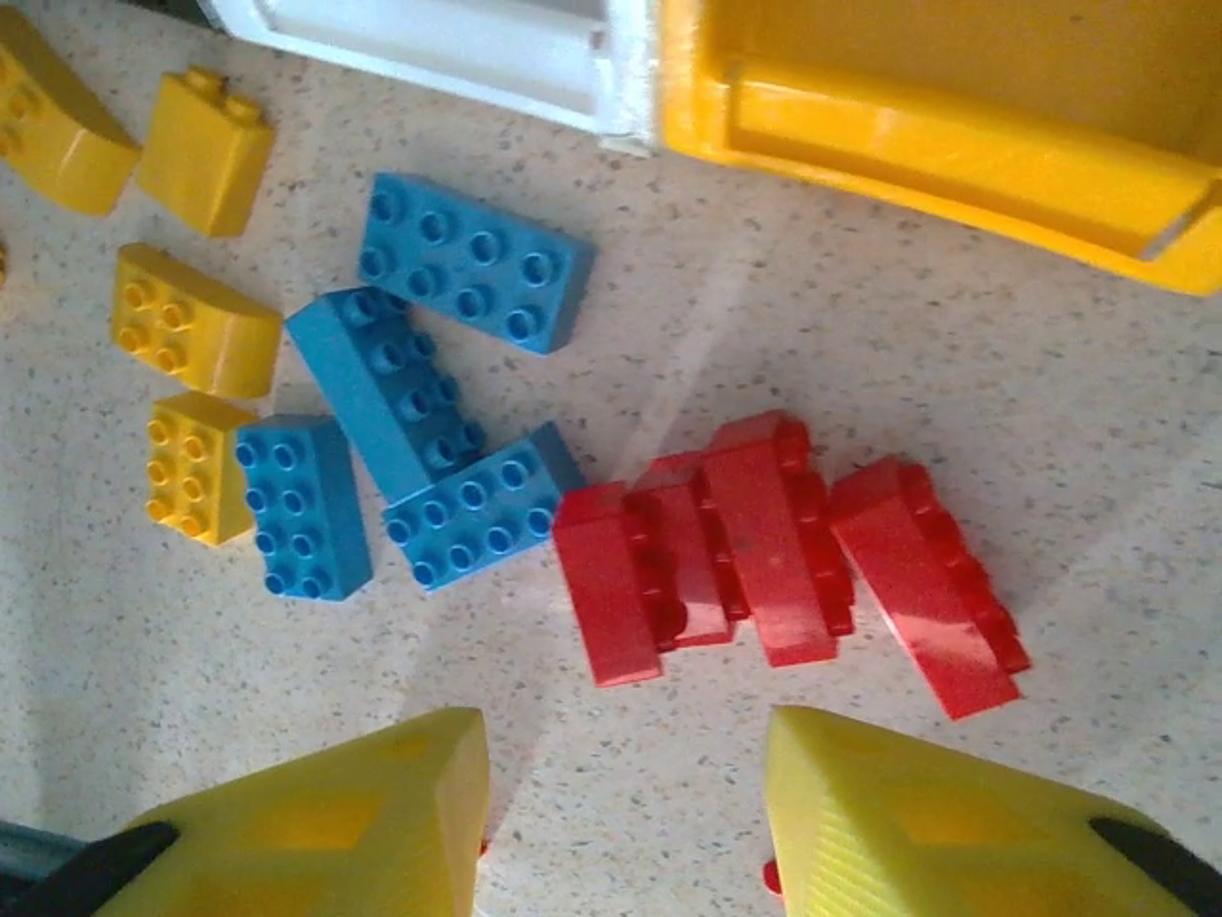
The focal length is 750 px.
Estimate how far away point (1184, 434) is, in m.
0.185
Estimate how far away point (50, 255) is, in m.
0.279
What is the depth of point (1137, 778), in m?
0.216
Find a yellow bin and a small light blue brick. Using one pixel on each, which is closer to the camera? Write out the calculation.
Yellow bin: pixel (1054, 125), depth ≈ 13.9 cm
Small light blue brick: pixel (294, 459), depth ≈ 24.4 cm
Depths: 13.9 < 24.4
Closer: yellow bin
